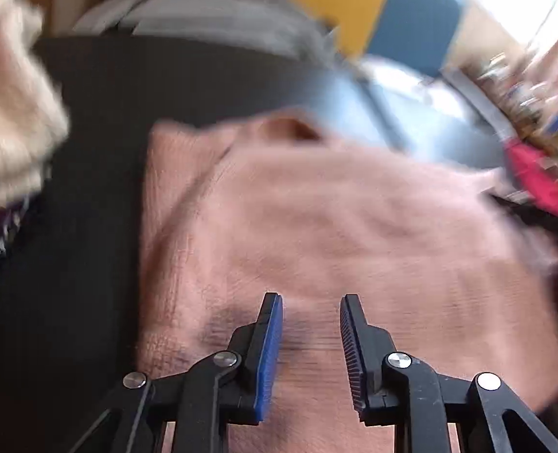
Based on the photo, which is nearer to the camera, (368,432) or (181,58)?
(368,432)

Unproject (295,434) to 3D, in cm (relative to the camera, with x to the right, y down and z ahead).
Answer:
(0.5, 9.5, 11.3)

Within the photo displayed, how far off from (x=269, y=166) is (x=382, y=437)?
0.588 feet

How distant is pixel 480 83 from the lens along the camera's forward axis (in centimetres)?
121.2

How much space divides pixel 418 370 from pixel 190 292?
0.104 metres

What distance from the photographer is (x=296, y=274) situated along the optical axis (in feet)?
0.533

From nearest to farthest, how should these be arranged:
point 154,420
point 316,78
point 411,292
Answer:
1. point 154,420
2. point 411,292
3. point 316,78

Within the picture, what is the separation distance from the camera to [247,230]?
0.171 meters

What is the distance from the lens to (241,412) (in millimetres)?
67

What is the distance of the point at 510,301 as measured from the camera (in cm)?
17.7

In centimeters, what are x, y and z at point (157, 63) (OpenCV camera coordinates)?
(-14.3, -18.3, 28.4)

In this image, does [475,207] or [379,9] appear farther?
[379,9]

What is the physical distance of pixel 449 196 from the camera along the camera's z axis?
0.781ft

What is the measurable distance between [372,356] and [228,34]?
0.672m

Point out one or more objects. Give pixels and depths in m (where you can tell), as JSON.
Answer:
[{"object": "clutter", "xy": [553, 125]}, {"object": "pink sweater", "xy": [349, 233], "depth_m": 0.184}]

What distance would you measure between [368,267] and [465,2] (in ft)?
4.167

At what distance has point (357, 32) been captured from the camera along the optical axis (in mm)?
844

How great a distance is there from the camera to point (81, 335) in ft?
0.405
